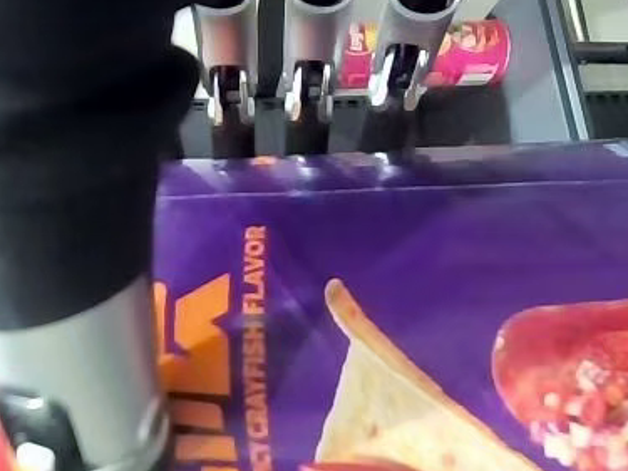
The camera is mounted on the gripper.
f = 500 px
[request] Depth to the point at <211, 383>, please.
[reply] 9.0 centimeters
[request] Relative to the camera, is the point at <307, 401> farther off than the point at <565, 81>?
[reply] No
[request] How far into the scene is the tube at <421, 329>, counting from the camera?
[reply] 9.2 centimeters
